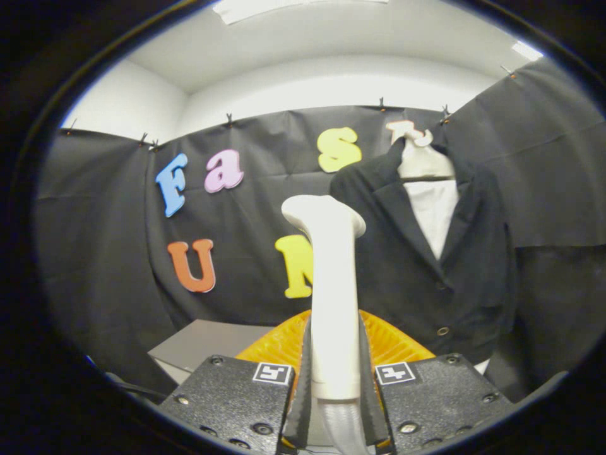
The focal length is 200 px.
<question>Please give distance of the black jacket located at column 428, row 265 from the spot at column 223, row 354. (in centimetres)</question>
<answer>53.9 cm</answer>
<question>How far from the camera would you say the grey table located at column 207, row 344 is in centimetres?</question>
<answer>44.0 cm</answer>
<question>How far away from the viewer does the black jacket located at column 428, row 265 sit in centimetres?</question>
<answer>30.5 cm</answer>
<question>whats closer to the camera the spot at column 323, row 131 or the spot at column 496, row 200</question>
<answer>The spot at column 496, row 200</answer>
